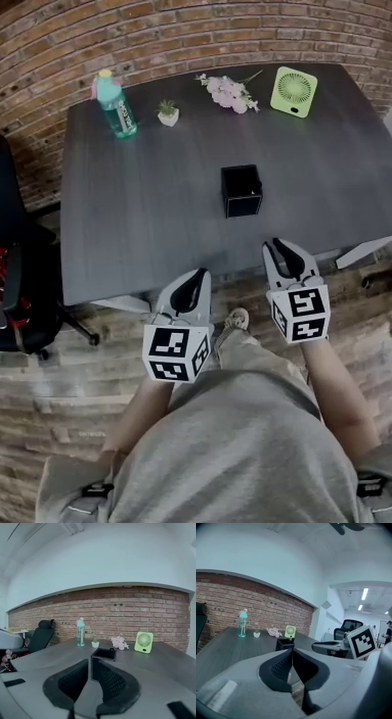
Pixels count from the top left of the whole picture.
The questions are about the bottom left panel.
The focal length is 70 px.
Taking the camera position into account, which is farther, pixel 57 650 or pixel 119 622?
pixel 119 622

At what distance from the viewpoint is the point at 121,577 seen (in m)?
0.73

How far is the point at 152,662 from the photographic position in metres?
0.35

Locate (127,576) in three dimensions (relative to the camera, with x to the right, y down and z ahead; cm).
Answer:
(32.5, -49.6, 71.4)

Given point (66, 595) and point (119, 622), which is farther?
point (66, 595)

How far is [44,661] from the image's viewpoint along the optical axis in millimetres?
342

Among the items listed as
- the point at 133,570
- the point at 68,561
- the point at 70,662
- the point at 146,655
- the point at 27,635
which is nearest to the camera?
the point at 70,662

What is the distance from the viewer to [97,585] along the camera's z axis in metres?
0.84

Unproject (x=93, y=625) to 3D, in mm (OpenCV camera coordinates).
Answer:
(-63, 56, 947)

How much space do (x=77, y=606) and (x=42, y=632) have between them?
2.267 feet

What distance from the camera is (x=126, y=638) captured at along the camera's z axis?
0.84 meters

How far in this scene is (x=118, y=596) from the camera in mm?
871

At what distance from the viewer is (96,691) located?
197 mm

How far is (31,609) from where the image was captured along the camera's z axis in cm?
132.3

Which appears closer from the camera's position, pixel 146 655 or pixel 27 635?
pixel 146 655

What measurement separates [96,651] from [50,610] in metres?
1.23

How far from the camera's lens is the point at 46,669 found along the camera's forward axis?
0.28 m

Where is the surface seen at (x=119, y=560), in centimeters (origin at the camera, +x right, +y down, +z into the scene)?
(26.8, -74.6, 73.2)

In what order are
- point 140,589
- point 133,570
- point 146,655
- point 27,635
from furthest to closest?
point 27,635 → point 140,589 → point 133,570 → point 146,655

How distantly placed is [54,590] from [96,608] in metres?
0.70

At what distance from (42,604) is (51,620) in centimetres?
52.9

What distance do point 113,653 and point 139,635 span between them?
0.42m

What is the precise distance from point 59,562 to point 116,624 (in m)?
1.35
